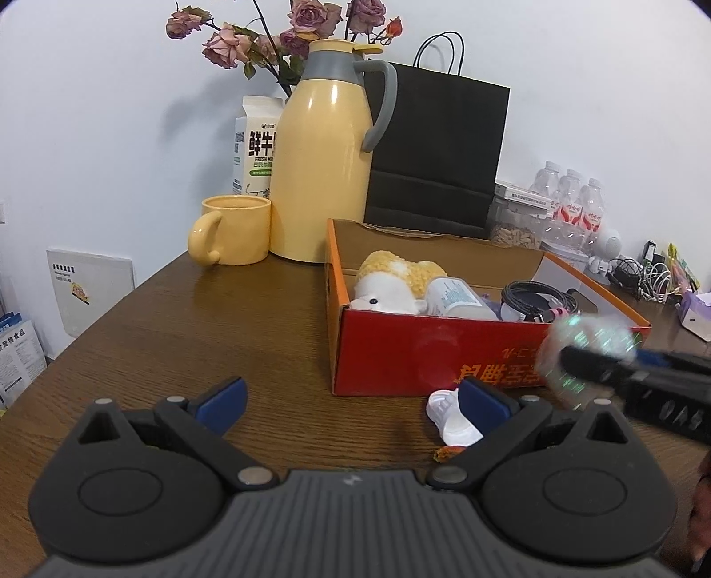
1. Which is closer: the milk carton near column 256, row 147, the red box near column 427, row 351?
The red box.
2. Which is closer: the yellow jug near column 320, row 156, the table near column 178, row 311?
The table.
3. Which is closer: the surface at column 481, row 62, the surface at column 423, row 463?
The surface at column 423, row 463.
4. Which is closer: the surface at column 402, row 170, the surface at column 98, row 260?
The surface at column 402, row 170.
